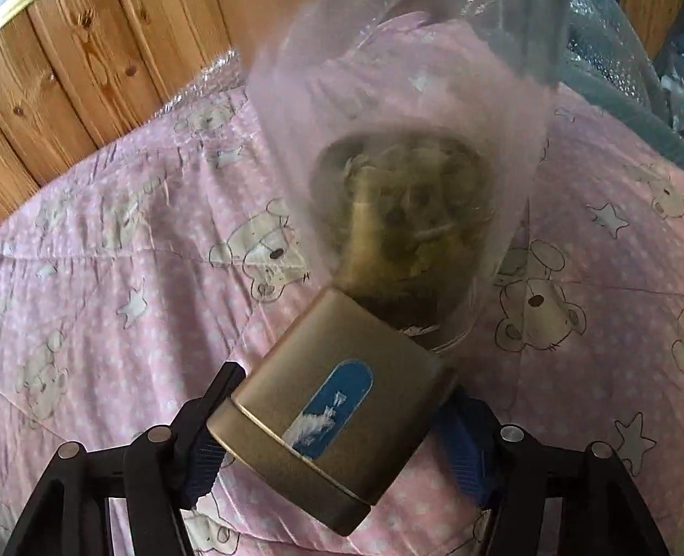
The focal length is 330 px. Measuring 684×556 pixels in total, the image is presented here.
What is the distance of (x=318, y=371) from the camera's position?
0.278 feet

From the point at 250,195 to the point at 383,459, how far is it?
0.164 metres

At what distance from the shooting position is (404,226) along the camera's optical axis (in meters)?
0.088

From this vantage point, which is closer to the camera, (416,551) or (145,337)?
(416,551)

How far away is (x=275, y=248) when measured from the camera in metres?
0.165

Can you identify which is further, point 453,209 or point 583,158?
point 583,158

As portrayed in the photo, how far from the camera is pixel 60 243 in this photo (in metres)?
0.201

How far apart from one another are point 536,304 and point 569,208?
0.243ft

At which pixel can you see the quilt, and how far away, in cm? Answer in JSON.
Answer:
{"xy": [91, 249], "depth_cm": 18.9}

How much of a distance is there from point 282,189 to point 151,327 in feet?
0.346

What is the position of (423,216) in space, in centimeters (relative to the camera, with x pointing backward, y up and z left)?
(-8.6, 1.6, -2.2)

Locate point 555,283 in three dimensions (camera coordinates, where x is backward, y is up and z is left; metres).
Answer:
(-0.134, -0.002, -0.101)

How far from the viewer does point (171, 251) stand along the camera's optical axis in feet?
0.568

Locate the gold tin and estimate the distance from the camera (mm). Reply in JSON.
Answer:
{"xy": [329, 414], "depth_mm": 79}

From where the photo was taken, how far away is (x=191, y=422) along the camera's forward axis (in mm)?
77

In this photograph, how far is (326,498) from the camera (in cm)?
6.9

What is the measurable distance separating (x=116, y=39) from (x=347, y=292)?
34.1 cm

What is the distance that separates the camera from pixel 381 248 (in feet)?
0.300

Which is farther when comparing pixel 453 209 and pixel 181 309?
pixel 181 309

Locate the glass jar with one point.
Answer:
[405,216]
